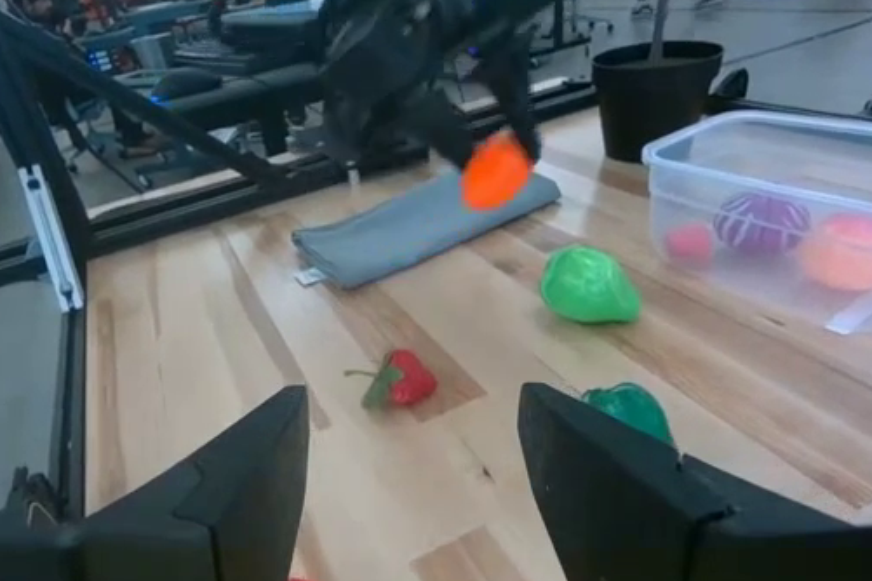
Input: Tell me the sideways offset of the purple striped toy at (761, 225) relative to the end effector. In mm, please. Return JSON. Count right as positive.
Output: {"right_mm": 227}
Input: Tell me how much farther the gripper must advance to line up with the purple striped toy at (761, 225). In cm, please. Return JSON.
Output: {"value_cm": 23.6}
